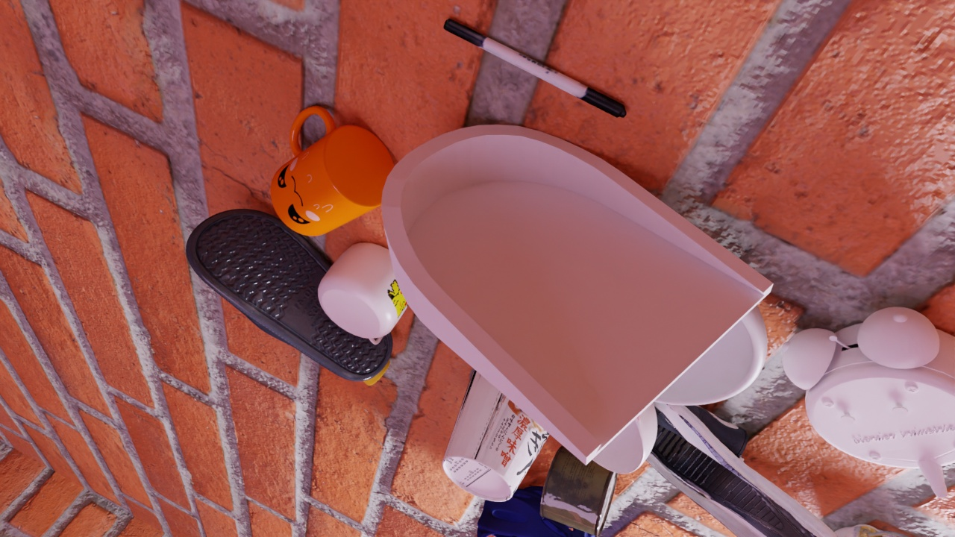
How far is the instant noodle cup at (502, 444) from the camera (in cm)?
79.6
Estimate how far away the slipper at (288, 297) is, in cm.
80.8
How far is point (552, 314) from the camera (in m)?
0.46
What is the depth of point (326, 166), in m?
0.60
